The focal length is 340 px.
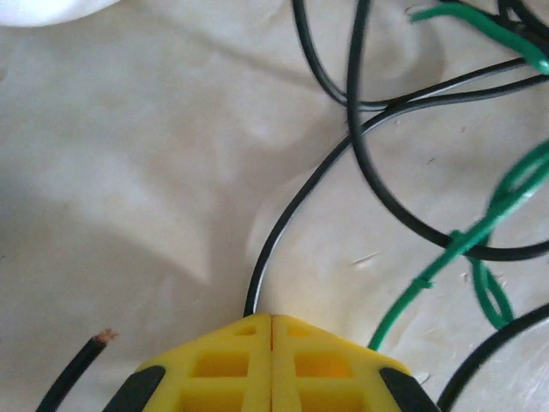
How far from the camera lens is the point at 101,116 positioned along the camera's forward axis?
3.78 inches

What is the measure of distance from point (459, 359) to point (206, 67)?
4.73 inches

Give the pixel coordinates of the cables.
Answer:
[353, 86]

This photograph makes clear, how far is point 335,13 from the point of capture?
0.11m

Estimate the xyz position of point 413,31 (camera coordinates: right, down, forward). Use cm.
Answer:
(5.1, -6.2, 11.7)

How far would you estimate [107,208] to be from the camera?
93mm

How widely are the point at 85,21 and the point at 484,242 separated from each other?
0.14 meters

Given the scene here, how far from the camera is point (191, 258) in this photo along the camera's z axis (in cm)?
9.5

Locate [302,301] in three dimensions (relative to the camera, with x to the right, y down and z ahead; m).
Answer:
(0.010, 0.027, 0.099)

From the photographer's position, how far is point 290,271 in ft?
0.33

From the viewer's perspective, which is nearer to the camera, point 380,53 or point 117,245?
point 117,245

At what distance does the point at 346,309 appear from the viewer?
101 millimetres

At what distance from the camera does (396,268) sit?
0.10 m

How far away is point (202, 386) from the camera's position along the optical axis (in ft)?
0.19

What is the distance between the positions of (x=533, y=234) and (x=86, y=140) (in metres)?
0.15

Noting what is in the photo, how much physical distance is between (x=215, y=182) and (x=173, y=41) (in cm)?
4.5
